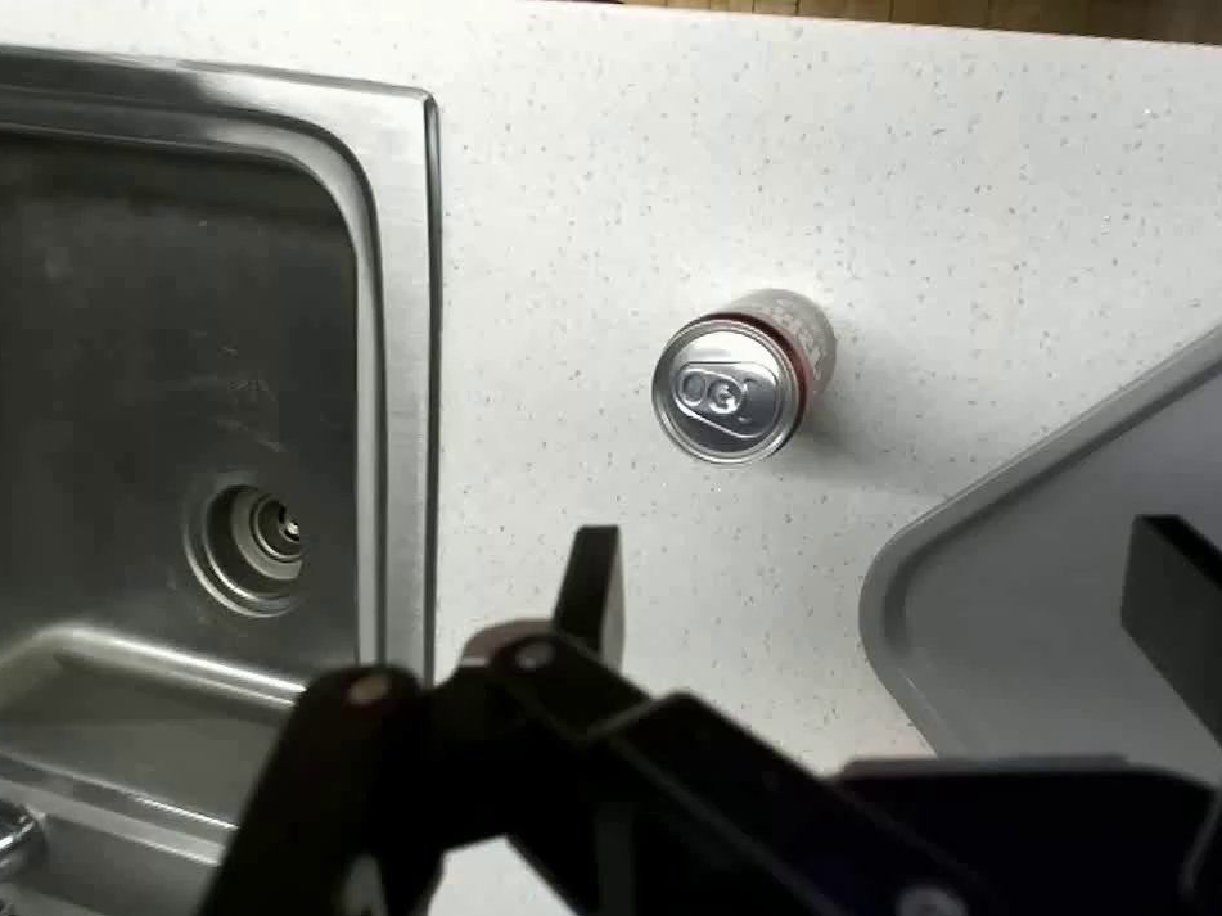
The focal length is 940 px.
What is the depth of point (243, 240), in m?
0.628
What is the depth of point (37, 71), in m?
0.493
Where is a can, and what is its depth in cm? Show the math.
Position in the image: (744, 370)
Opposite edges: (714, 313), (781, 446)
Span in pixels = sqrt((781 - 714)^2 + (446 - 313)^2) = 149 px
Actual span: about 5.3 cm
Distance from the camera = focal length * actual span / span in pixels = 940 * 5.3 / 149 = 33.4 cm
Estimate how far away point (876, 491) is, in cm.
43.8
